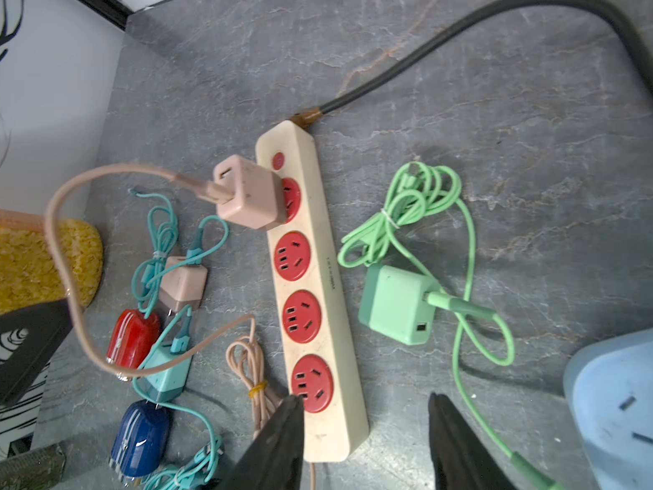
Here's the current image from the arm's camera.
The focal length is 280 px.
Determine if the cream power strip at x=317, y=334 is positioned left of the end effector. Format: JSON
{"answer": true}
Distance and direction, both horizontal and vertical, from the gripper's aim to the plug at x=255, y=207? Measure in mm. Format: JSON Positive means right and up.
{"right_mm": -78, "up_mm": 24}
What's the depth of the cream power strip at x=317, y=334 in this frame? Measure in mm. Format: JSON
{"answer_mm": 205}
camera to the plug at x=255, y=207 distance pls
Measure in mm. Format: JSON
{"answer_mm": 197}
